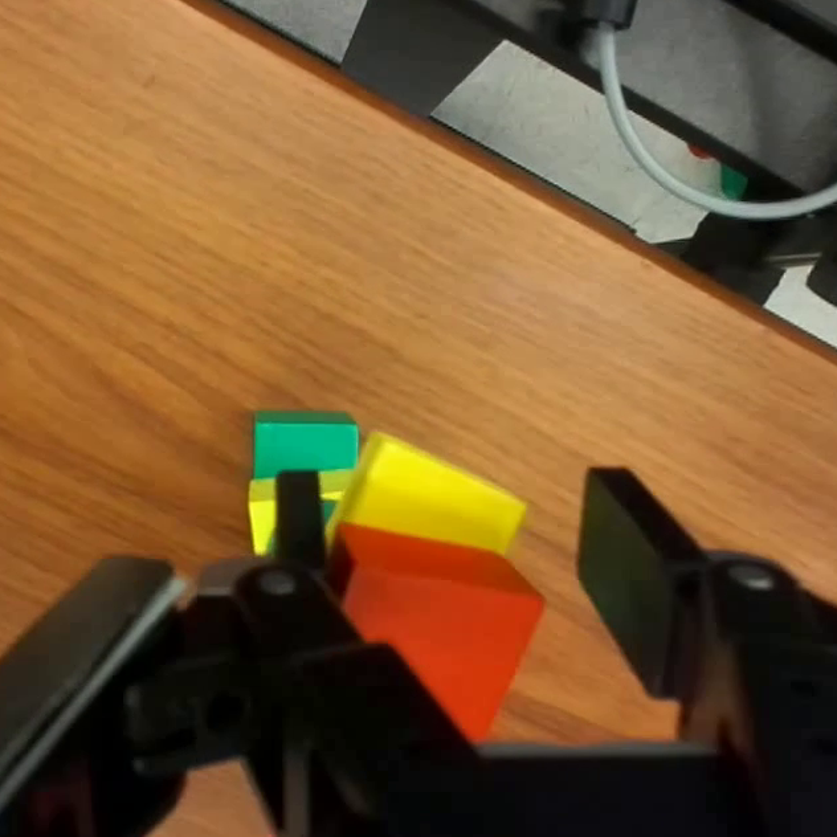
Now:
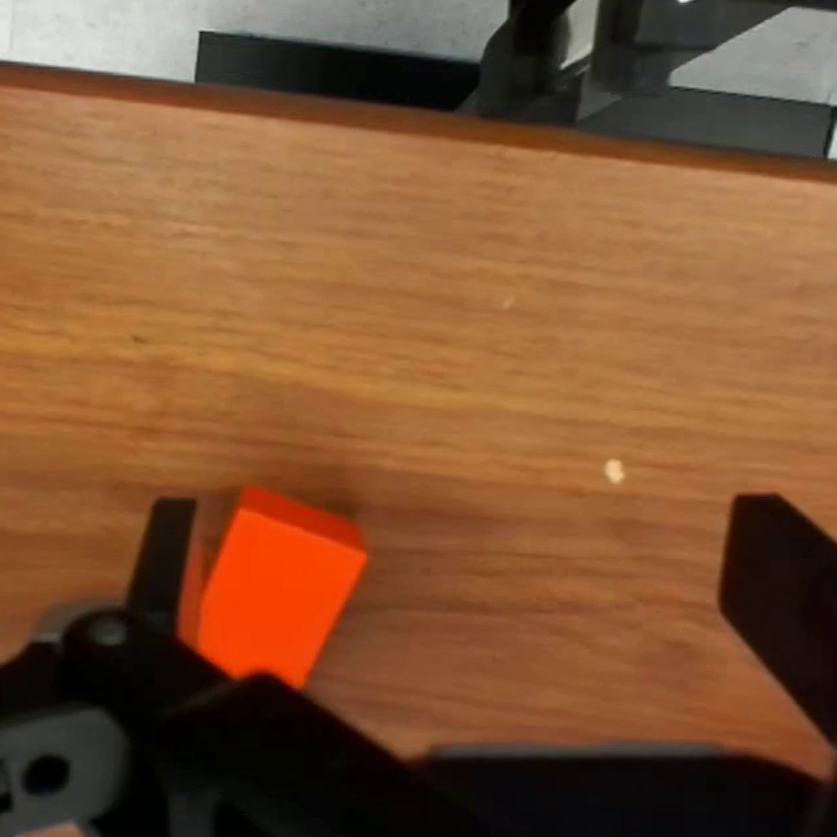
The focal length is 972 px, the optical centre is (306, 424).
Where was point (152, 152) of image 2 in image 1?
out of view
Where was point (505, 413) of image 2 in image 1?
out of view
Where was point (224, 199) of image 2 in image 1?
out of view
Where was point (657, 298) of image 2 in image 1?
[39, 42]
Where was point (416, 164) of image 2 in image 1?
out of view
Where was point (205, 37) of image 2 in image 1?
out of view
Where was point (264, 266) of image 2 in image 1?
out of view
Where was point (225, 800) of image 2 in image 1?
on the gripper
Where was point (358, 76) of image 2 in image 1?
hidden
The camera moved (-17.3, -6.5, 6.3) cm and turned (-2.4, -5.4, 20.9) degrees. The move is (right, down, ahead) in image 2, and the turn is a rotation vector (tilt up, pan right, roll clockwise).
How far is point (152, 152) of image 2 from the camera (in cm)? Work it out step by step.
Same point in image 1: out of view, so can't triangulate
Estimated depth ~ 22.1 cm
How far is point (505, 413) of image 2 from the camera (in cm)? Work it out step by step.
Same point in image 1: out of view, so can't triangulate
Estimated depth ~ 23.5 cm
